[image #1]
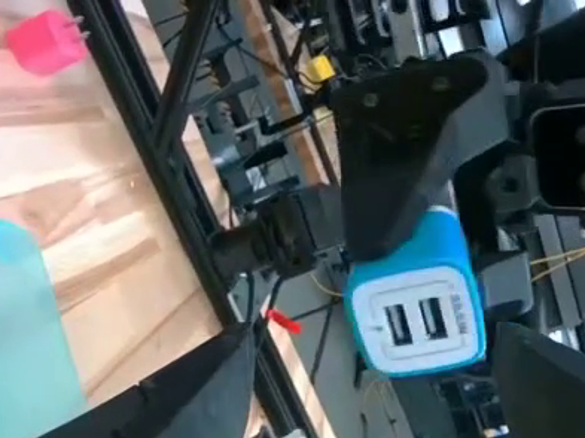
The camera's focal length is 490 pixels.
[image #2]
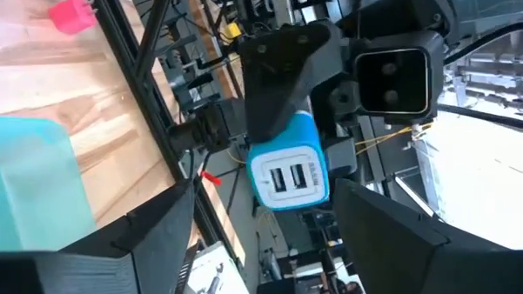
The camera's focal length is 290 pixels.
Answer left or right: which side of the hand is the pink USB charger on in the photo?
left
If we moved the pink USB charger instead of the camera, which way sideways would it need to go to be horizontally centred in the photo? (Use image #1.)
right
